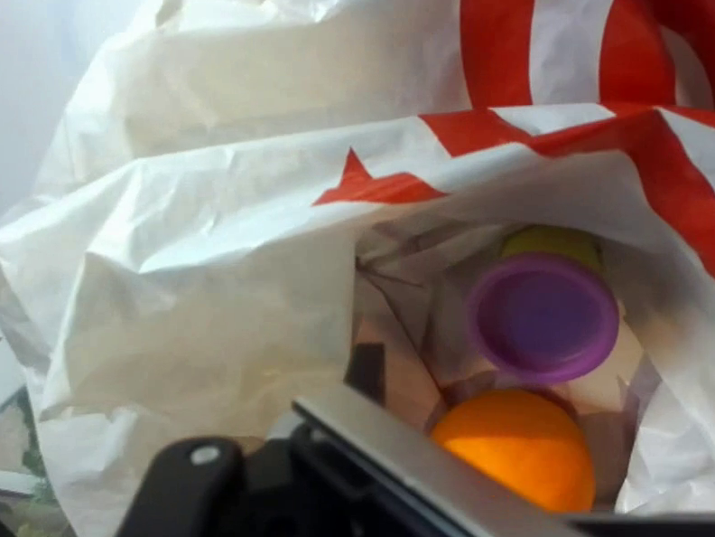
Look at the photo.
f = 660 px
Q: Quick check: width of the purple lid at pixel (543, 306)? Write numbers in words.
A: five centimetres
Q: What's the depth of the purple lid at pixel (543, 306) in this frame? Write numbers in words.
A: twenty-one centimetres
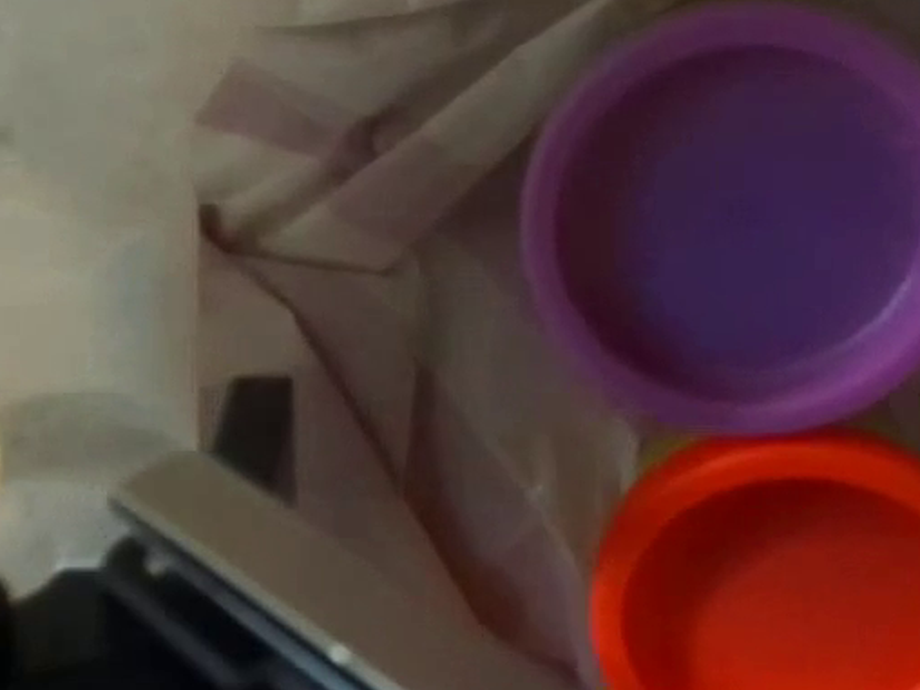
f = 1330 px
Q: Quick check: width of the purple tub? Write numbers in words.
A: five centimetres
Q: What's the depth of the purple tub in this frame? Write numbers in words.
A: fifteen centimetres
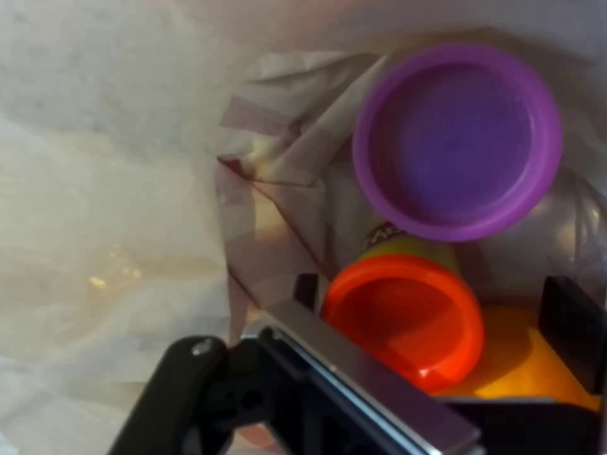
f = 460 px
Q: What's the depth of the purple lid in this frame? Write numbers in words.
A: eleven centimetres
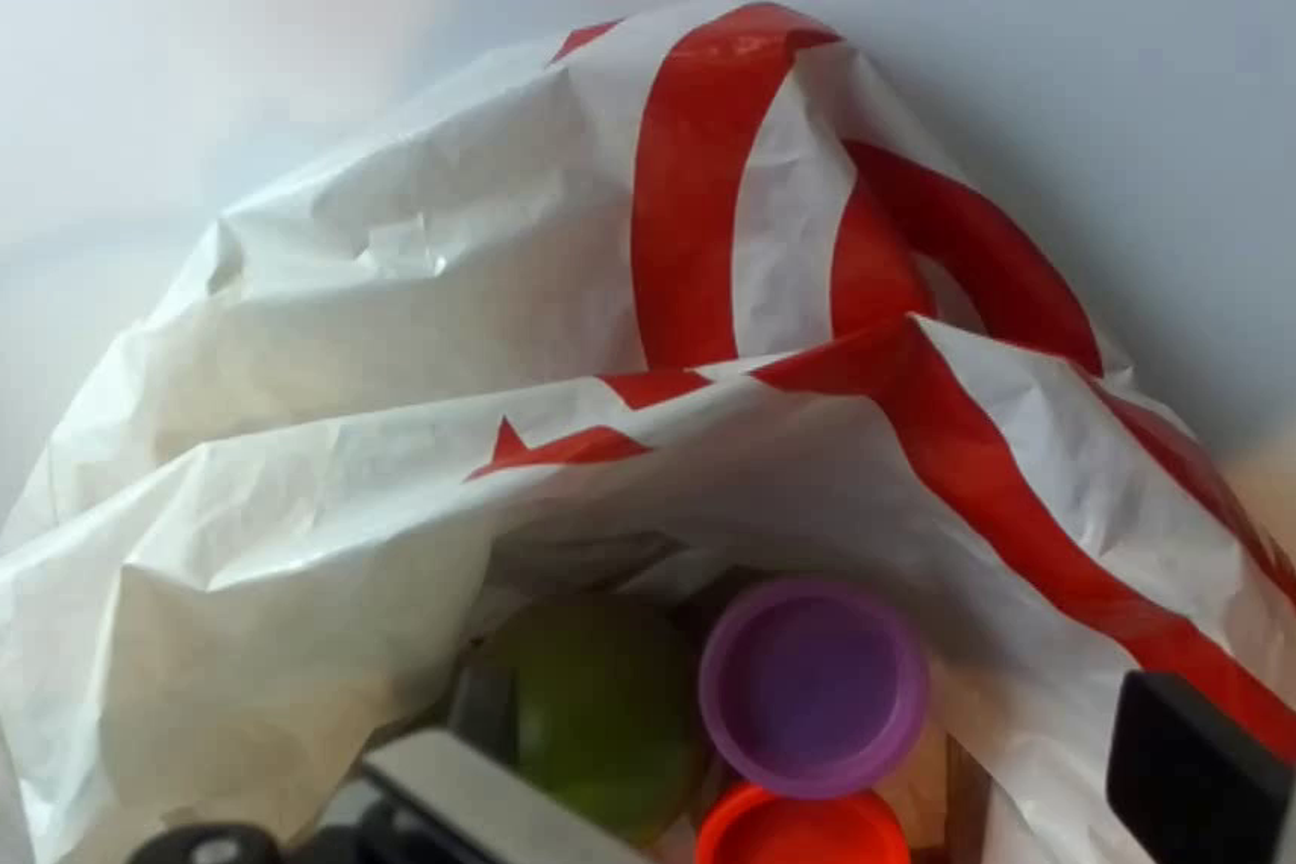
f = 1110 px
Q: What's the depth of the purple cup at pixel (810, 669) in this frame? Write numbers in words.
A: twenty-five centimetres
